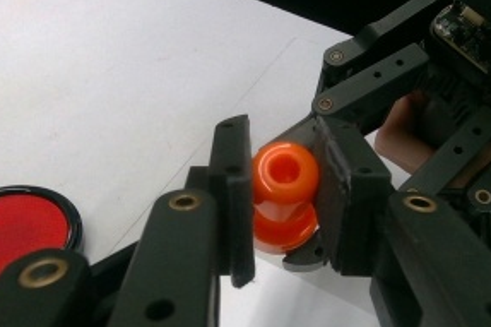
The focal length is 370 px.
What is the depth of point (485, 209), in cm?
12.0
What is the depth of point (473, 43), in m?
0.13
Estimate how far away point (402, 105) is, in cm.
18.6
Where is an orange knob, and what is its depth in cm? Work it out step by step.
Position in the image: (284, 173)
Edge pixels: (284, 142), (284, 252)
Size in pixels = 252 − 142 = 110 px
Real size ≈ 3.2 cm
Distance = focal length × real size / size in pixels = 370 × 3.2 / 110 = 10.8 cm
